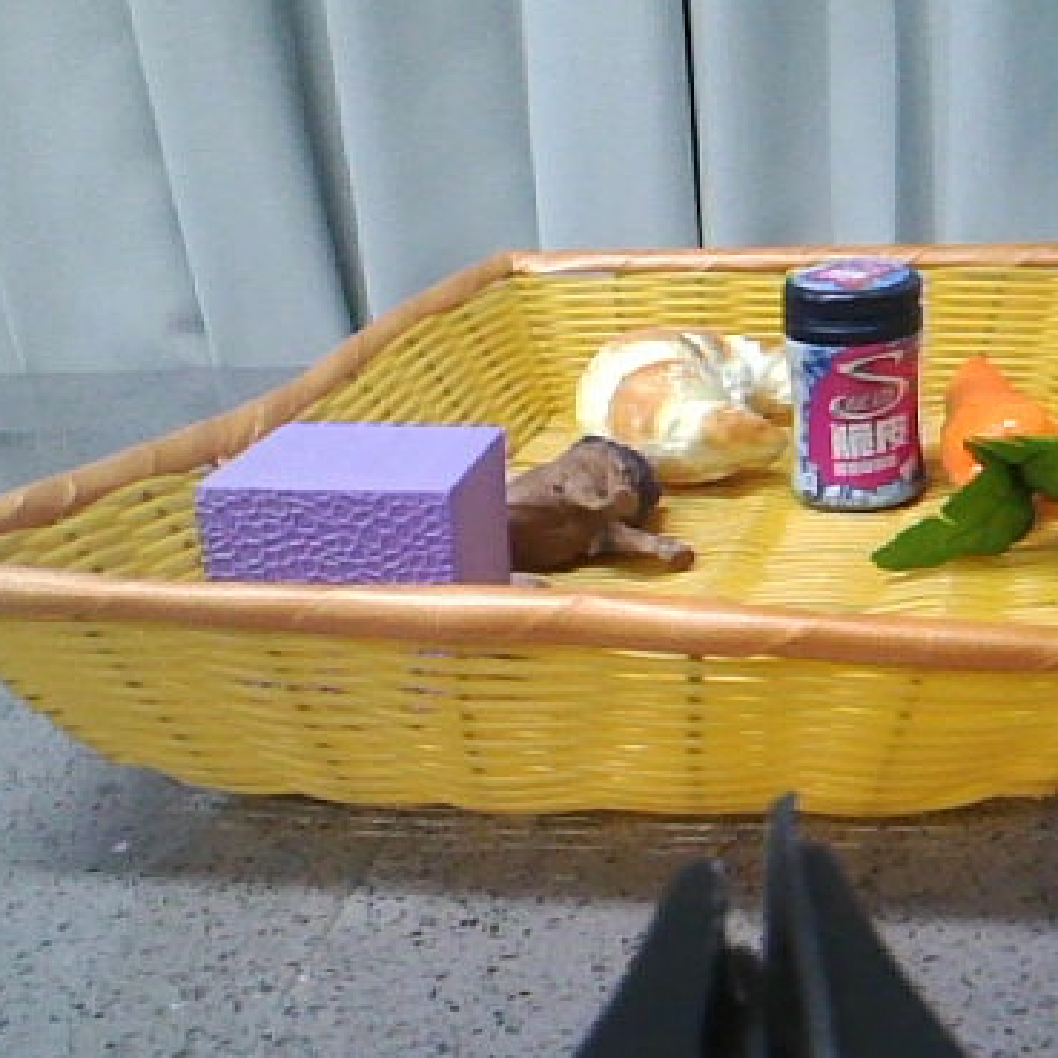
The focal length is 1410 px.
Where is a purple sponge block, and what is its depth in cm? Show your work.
Position in the image: (322, 503)
Opposite edges: (199, 501), (506, 501)
Span in the image = 506 - 199 = 307 px
Real span ≈ 7.4 cm
Distance from the camera = focal length * real span / span in the image = 1410 * 7.4 / 307 = 34.0 cm
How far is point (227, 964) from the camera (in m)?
0.28
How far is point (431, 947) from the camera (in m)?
0.29
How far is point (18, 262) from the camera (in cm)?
79.5
